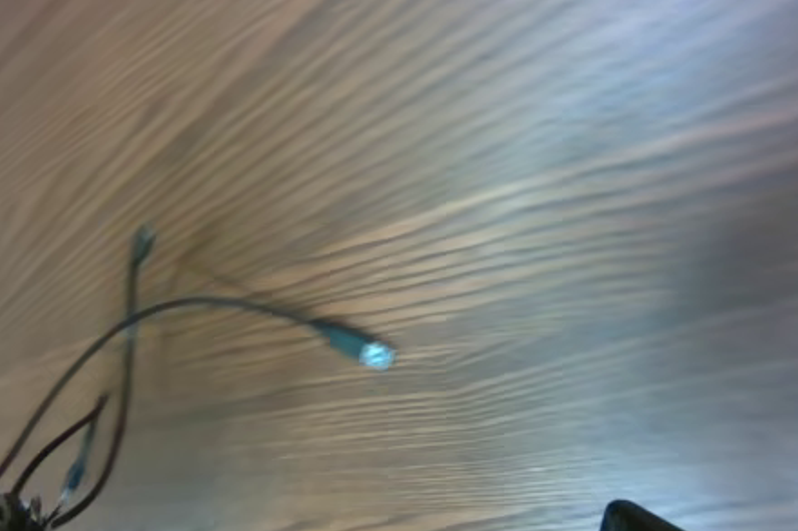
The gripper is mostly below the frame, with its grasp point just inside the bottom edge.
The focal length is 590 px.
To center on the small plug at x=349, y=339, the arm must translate right.
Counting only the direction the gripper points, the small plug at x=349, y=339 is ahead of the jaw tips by 0.224 m.
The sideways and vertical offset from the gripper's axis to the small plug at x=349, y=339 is 0.012 m right and 0.081 m down.
